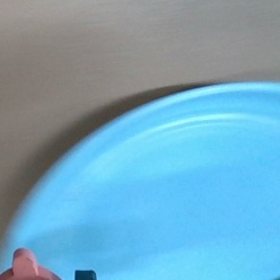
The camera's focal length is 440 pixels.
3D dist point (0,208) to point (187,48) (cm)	11
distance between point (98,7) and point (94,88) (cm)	3
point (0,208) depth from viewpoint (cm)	19
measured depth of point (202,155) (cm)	20
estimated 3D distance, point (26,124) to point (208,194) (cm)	9
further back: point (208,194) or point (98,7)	point (208,194)
